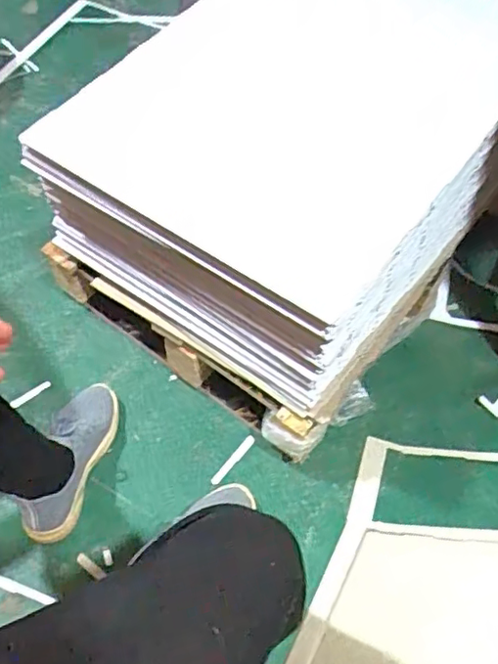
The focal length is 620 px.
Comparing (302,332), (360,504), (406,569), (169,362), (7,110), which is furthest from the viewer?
(7,110)

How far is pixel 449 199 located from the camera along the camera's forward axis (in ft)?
2.874

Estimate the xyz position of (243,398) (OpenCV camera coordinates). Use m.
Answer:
(-0.009, 0.107, 0.982)

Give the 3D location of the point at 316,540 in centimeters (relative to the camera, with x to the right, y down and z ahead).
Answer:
(9.7, 30.0, 87.7)

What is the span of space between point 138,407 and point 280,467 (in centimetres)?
24.8

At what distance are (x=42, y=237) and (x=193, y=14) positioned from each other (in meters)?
0.461

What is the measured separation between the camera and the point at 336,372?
820mm

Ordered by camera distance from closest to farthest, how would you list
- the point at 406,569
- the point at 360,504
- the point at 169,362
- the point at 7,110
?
the point at 406,569 < the point at 360,504 < the point at 169,362 < the point at 7,110

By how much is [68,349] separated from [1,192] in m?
0.397

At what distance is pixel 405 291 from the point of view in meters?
0.896

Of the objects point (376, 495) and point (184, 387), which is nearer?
point (376, 495)

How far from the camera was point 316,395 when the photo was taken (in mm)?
809

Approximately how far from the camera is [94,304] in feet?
3.608

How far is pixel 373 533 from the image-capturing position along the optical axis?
0.844 meters

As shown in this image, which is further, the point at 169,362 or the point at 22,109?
the point at 22,109

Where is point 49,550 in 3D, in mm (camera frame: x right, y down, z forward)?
(-287, 314, 867)

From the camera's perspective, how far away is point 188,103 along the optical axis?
1.043 metres

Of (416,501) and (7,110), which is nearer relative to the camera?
(416,501)

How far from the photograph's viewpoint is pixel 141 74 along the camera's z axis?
875 mm

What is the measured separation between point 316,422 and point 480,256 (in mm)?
633

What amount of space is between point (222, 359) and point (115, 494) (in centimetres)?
26.1

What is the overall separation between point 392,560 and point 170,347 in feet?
1.440

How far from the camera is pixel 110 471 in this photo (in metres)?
0.925
